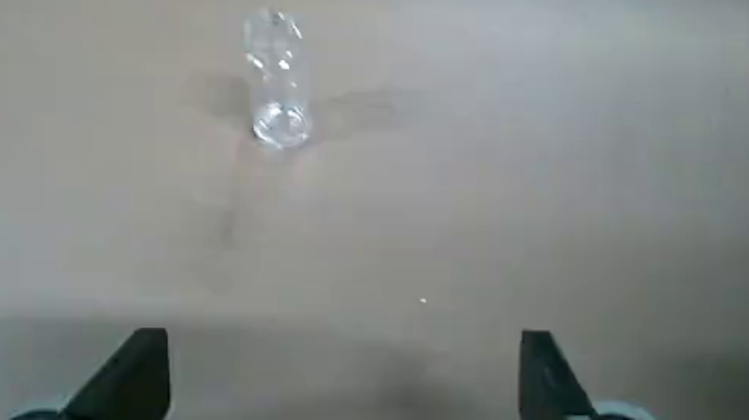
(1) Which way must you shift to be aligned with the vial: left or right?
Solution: left
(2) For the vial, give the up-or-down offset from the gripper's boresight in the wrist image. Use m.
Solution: up 0.089
